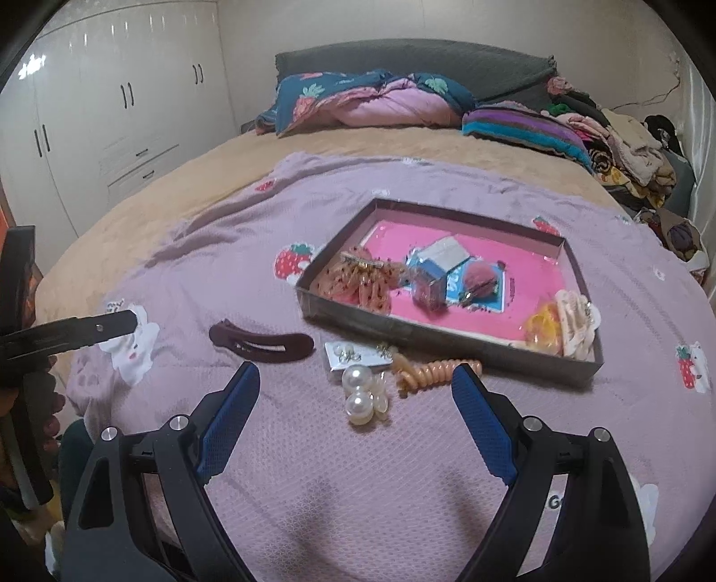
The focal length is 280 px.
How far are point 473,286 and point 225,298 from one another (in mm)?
286

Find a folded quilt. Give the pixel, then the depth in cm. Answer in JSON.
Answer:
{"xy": [372, 103], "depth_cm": 105.2}

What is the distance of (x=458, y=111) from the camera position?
1.013m

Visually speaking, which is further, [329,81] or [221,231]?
[329,81]

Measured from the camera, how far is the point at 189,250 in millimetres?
402

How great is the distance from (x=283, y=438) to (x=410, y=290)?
19.8cm

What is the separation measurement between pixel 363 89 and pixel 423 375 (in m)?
1.301

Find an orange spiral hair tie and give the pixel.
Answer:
(436, 370)

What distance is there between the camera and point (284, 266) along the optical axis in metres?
0.349

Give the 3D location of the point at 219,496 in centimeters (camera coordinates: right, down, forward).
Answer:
(-10.6, 15.7, 15.0)

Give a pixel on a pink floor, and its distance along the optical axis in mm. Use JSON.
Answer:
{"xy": [537, 277], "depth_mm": 300}

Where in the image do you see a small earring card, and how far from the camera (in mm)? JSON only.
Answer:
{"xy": [358, 354], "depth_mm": 236}

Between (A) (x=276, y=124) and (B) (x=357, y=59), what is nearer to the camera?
(A) (x=276, y=124)

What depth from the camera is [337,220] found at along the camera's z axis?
1.389 feet

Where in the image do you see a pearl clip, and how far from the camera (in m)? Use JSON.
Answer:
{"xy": [363, 394], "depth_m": 0.190}

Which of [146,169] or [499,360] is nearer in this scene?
[499,360]

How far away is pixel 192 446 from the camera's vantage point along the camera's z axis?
6.3 centimetres

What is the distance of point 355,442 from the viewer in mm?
186

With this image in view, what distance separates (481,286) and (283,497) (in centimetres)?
26.6

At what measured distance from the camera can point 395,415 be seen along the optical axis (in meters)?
0.200

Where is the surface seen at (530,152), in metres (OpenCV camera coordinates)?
(0.695, -0.561, 0.822)

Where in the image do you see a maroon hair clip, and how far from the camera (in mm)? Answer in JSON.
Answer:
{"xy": [262, 344], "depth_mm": 237}

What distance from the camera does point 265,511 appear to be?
14.5 cm
